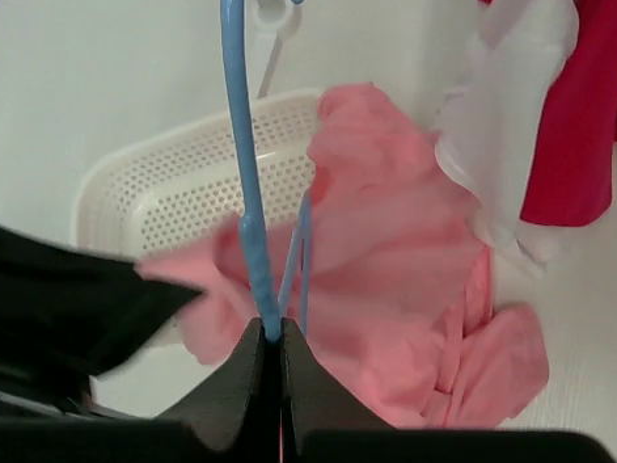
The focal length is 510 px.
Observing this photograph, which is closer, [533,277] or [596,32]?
[596,32]

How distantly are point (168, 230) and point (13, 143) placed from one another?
1.056 feet

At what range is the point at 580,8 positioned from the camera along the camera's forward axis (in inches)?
11.53

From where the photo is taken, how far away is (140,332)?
26.9 cm

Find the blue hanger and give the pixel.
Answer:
(236, 102)

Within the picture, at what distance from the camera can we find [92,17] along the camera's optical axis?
0.770 metres

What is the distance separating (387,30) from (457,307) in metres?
0.340

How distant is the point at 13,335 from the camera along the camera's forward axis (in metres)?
0.221

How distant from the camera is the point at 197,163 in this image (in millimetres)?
623

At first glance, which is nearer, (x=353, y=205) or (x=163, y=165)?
(x=353, y=205)

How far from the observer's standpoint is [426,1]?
2.040ft

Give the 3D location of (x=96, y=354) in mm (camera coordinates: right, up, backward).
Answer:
(-111, -64, -258)

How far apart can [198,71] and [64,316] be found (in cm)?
52.1

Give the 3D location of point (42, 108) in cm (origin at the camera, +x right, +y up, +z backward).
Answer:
(-40.0, 18.5, -75.6)

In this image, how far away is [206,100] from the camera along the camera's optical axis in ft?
2.211

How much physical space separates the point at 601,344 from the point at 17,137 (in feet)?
2.643

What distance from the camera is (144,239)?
649mm

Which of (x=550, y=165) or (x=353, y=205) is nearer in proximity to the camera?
(x=550, y=165)
